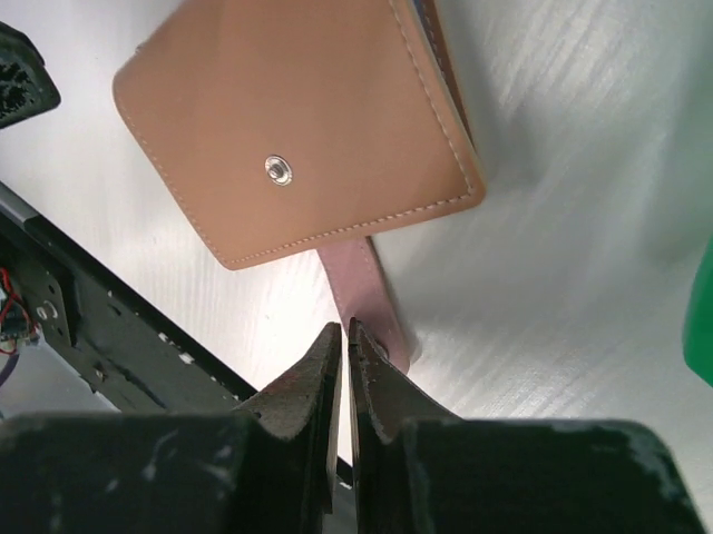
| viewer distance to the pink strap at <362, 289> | 0.145 m |
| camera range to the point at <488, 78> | 0.100 m |
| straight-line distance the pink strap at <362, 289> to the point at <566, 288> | 0.062 m |
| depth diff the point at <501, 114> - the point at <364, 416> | 0.028 m |
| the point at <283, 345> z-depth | 0.187 m |
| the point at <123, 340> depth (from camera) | 0.267 m |
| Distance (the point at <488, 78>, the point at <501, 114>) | 0.009 m |
